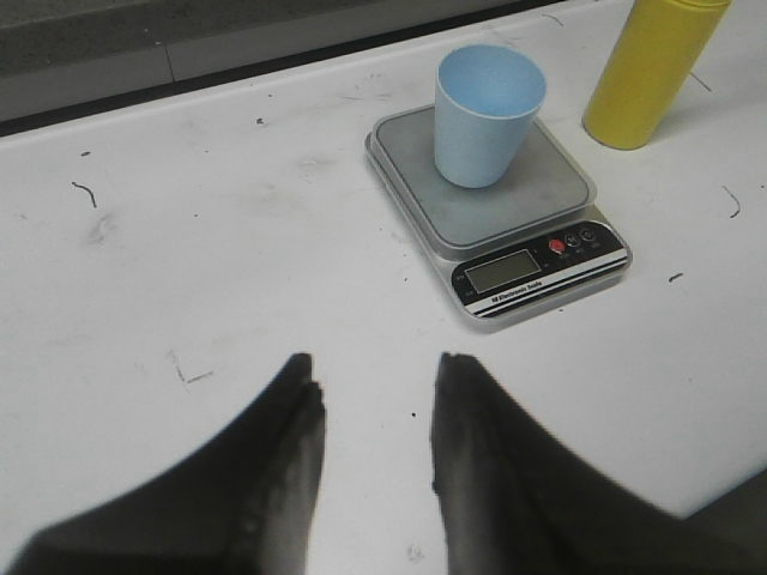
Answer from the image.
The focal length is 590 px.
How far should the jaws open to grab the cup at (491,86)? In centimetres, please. Something like 6.5 cm.
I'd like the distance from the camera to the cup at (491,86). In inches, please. Roughly 17.0 in.
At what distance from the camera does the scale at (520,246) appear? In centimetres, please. Depth: 44.2 cm.
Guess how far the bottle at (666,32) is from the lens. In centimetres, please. Estimated at 44.5 cm.
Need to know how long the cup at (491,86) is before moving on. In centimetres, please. 9.9 cm end to end.
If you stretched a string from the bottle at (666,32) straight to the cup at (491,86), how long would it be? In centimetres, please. ~14.1 cm
